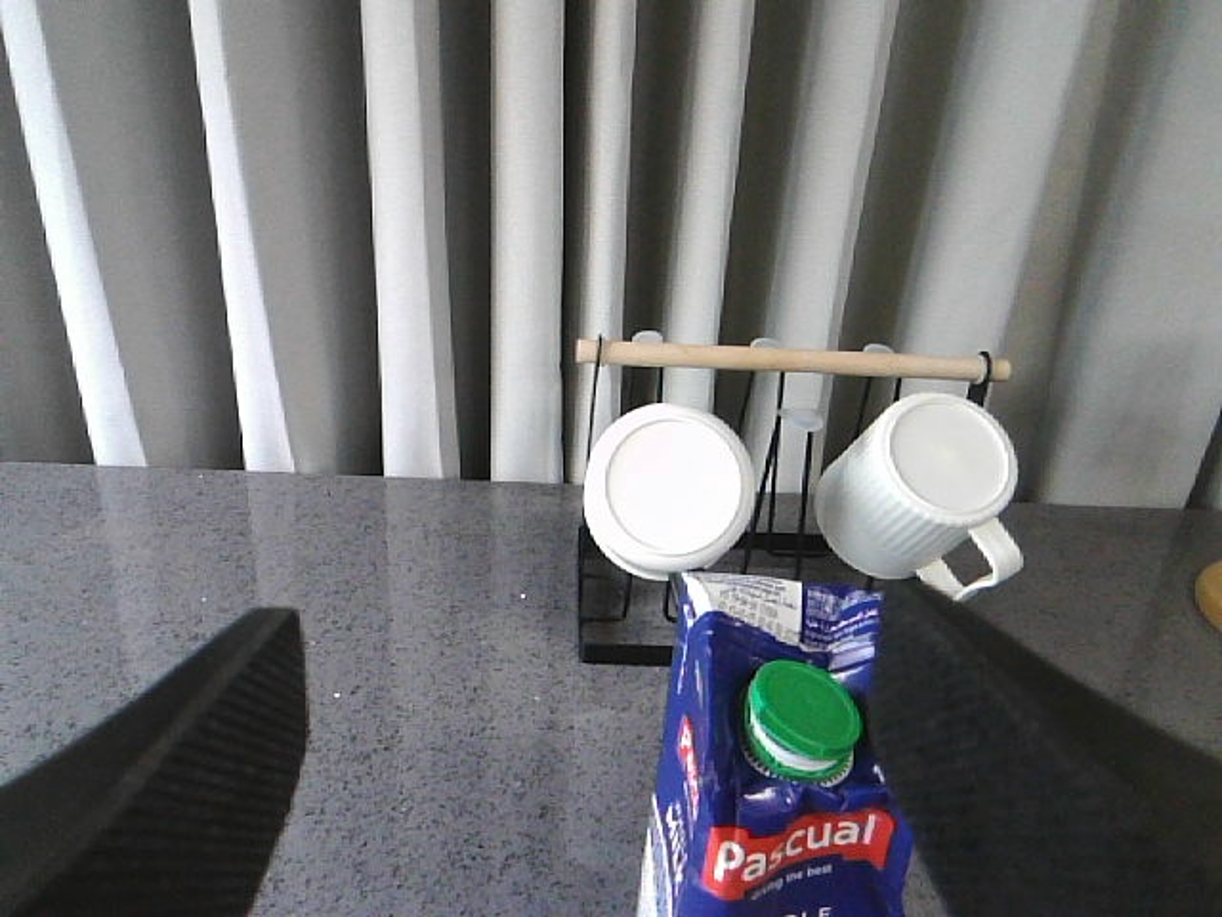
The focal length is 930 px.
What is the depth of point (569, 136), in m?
0.61
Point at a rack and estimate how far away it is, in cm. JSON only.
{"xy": [608, 593], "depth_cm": 59.5}
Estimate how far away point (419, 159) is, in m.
0.61
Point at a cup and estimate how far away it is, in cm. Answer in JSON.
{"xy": [923, 486], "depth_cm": 47.2}
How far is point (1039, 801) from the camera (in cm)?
7.7
